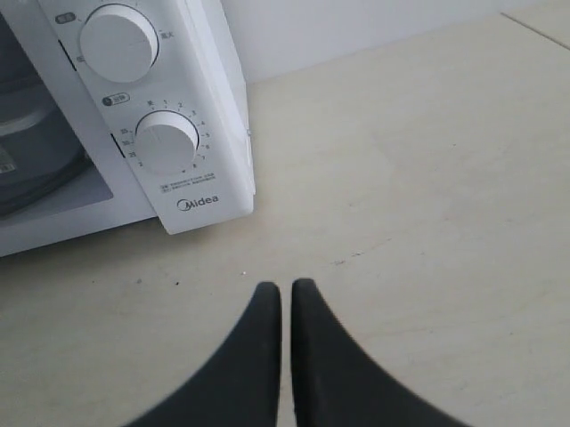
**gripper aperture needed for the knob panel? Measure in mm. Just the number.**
44

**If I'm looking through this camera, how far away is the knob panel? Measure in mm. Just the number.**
318

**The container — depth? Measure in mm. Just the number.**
434

